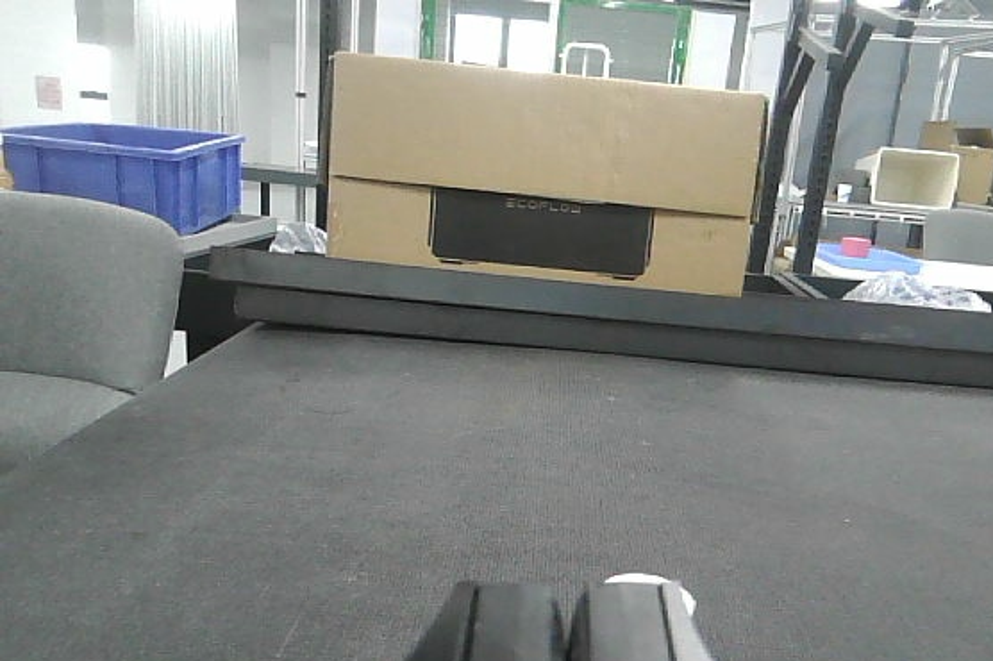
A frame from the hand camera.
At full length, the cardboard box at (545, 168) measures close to 45.6 cm.
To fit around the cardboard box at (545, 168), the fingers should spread 21.5 cm.
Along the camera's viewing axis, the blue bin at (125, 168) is 146.6 cm out.
